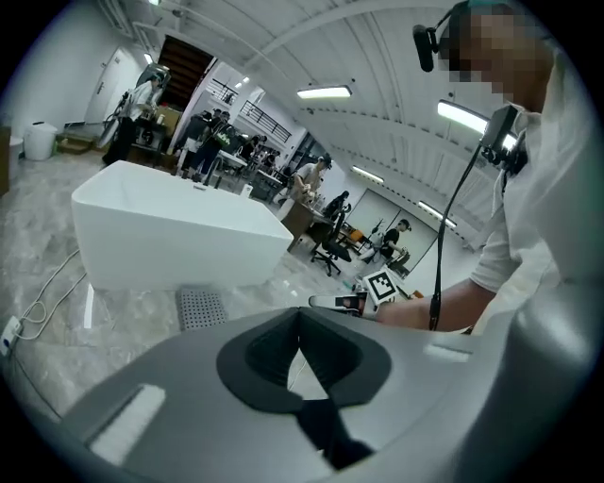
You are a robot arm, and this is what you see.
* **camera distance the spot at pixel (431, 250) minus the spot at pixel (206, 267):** 10.3 ft
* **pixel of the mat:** (202, 308)
